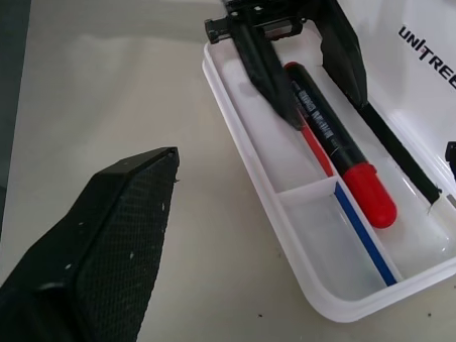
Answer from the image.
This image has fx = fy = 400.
- the red marker grip opening: 0.017 m
- camera depth of the red marker: 0.208 m
